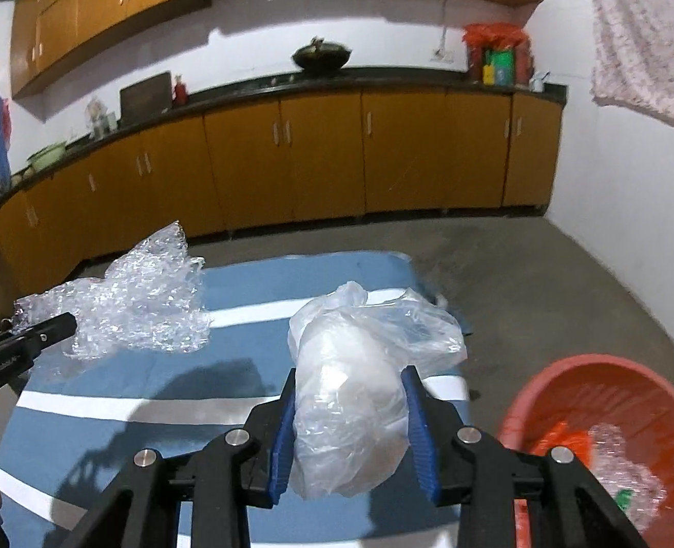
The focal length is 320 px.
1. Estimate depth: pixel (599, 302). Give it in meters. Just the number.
0.997
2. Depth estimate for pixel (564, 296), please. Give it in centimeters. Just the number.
106.1
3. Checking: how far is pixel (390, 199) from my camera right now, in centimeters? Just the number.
160.6
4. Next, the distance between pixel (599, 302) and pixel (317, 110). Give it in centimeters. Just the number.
151.6
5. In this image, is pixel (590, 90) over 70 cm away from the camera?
yes
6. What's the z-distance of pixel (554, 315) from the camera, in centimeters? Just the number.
98.4
